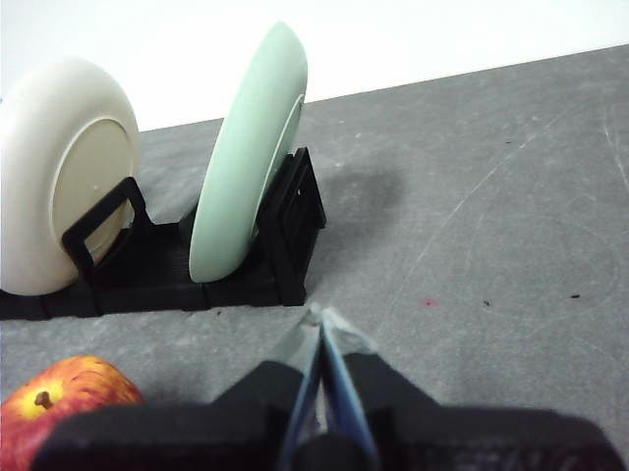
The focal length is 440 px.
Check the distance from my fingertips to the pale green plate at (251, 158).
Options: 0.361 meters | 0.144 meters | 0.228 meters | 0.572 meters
0.144 meters
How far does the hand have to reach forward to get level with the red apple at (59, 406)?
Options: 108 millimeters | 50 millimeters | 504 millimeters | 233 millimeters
50 millimeters
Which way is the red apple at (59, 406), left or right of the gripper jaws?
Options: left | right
left
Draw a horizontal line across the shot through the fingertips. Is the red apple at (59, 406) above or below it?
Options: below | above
below
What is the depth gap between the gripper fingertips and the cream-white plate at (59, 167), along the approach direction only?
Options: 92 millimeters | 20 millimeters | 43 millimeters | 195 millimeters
195 millimeters
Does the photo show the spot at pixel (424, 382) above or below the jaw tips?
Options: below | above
below
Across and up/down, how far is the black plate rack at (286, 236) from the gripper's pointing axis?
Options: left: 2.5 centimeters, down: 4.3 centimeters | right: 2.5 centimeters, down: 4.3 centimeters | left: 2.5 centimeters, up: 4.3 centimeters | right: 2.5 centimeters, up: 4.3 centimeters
left: 2.5 centimeters, down: 4.3 centimeters
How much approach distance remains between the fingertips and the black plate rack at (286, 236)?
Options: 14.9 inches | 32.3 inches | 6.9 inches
6.9 inches
